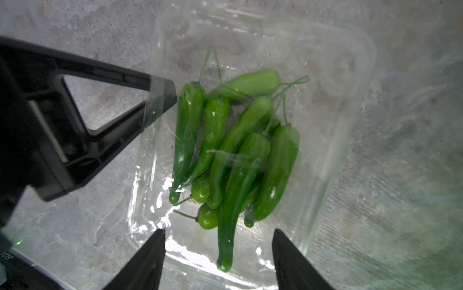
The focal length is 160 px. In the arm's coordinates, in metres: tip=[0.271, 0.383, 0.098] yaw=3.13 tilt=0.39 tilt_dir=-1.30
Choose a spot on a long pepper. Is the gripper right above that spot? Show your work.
Long pepper: at (233, 200)
Going straight down, the gripper lands at: (228, 209)
Gap right in the picture ≈ 0.003 m
Gap up in the picture ≈ 0.007 m
Picture right, in the arm's axes = (cos(yaw), sin(yaw)) = (cos(3.13), sin(3.13)) = (-1.000, 0.012)
Picture up, in the arm's axes = (-sin(yaw), cos(yaw)) = (-0.012, -1.000)
Move = gap right · picture right + gap up · picture up = 0.003 · (-1.000, 0.012) + 0.007 · (-0.012, -1.000) = (-0.003, -0.007) m
New position = tip + move = (0.271, 0.383) + (-0.003, -0.007) = (0.268, 0.376) m
Length of the move = √((-0.003)² + (-0.007)²) = 0.008 m
Lined up (within 0.02 m)? 0.008 < 0.02, so yes
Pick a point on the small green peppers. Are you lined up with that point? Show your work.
Small green peppers: at (225, 140)
Going straight down, the gripper lands at: (228, 209)
Gap right in the picture ≈ -0.005 m
Gap up in the picture ≈ 0.050 m
Picture right, in the arm's axes = (cos(yaw), sin(yaw)) = (cos(3.13), sin(3.13)) = (-1.000, 0.012)
Picture up, in the arm's axes = (-sin(yaw), cos(yaw)) = (-0.012, -1.000)
Move = gap right · picture right + gap up · picture up = -0.005 · (-1.000, 0.012) + 0.050 · (-0.012, -1.000) = (0.004, -0.050) m
New position = tip + move = (0.271, 0.383) + (0.004, -0.050) = (0.275, 0.333) m
Length of the move = √(0.004² + (-0.050)²) = 0.050 m
Lined up (within 0.02 m)? 0.050 ≥ 0.02, so no
